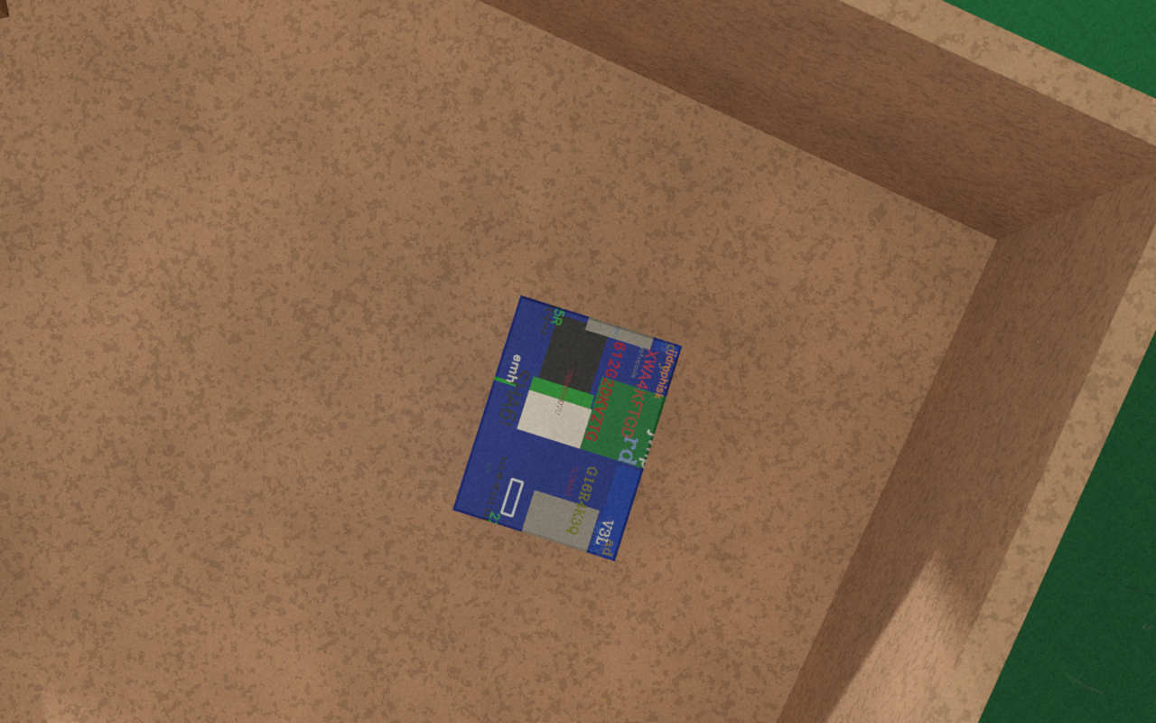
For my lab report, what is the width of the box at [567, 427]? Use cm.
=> 4.9 centimetres
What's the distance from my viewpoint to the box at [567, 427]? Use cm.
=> 48.5 centimetres
